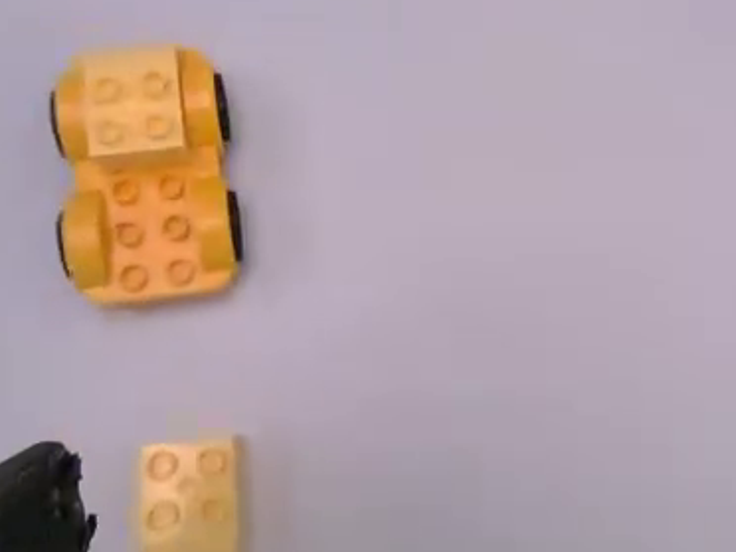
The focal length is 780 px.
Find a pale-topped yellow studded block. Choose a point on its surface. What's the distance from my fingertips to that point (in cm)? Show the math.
Where the fingertips would meet: at (459, 483), depth ≈ 9.5 cm
Pale-topped yellow studded block: at (188, 511), depth ≈ 25.4 cm
Forward = object depth − fingertip depth = 25.4 − 9.5 = 15.9 cm
Right of the fingertips ≈ -8.8 cm
Down from the fingertips ≈ 6.8 cm
Total distance = √(forward² + right² + down²) = √(15.9² + (-8.8)² + 6.8²) = 19.4 cm
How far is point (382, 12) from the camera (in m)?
0.341
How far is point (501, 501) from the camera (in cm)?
29.2
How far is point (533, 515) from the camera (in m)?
0.293
